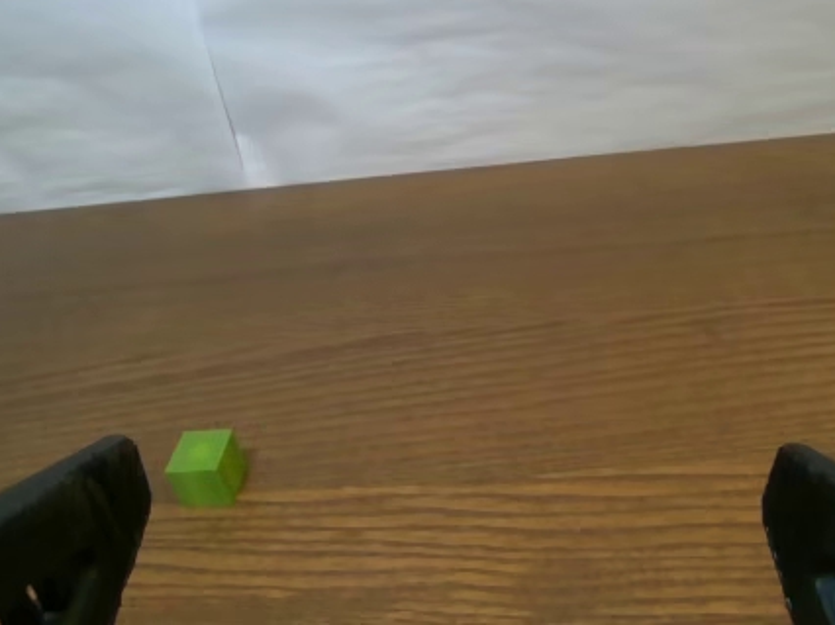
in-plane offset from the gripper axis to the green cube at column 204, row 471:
12.4 cm left, 15.7 cm down
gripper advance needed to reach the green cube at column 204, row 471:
15.5 cm
